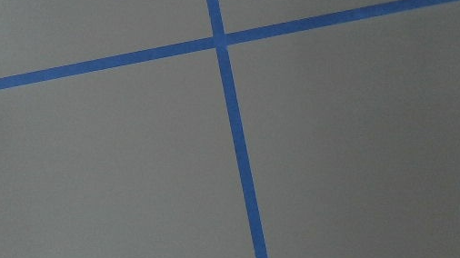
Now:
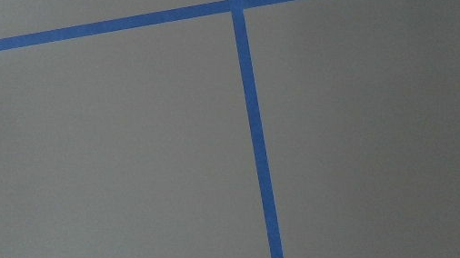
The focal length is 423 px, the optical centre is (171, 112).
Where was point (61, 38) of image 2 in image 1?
[54, 77]
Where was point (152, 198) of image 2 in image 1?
[145, 229]
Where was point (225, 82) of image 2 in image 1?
[212, 115]
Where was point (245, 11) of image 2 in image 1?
[228, 47]
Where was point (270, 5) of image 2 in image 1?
[252, 41]
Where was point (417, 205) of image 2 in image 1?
[401, 230]
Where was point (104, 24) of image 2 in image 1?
[94, 62]
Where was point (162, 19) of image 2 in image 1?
[150, 56]
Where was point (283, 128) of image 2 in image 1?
[269, 158]
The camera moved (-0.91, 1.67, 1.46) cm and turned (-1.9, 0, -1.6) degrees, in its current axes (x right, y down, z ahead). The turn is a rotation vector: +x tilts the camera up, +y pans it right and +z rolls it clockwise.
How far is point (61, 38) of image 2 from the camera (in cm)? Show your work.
In image 1: (54, 77)
Lens distortion: small
Without the rotation = (54, 77) rotated by (1.9, 0, 1.6) degrees = (55, 60)
Parallax in y = 60 − 38 = 22 px
Pixels from centre = 60 − 112 = -52 px
Depth = (focal length × move down − pixels from centre × move ahead) ÷ parallax = (423 × 1.67 − (-52) × 1.46) ÷ 22 = (706.41 − (-75.92)) ÷ 22 = 782.33 ÷ 22 = 35.6 cm
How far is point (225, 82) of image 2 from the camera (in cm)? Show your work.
In image 1: (212, 115)
Lens distortion: small
Without the rotation = (212, 115) rotated by (1.9, 0, 1.6) degrees = (212, 102)
Parallax in y = 102 − 82 = 20 px
Pixels from centre = 102 − 112 = -10 px
Depth = (focal length × move down − pixels from centre × move ahead) ÷ parallax = (423 × 1.67 − (-10) × 1.46) ÷ 20 = (706.41 − (-14.6)) ÷ 20 = 721.01 ÷ 20 = 36.1 cm
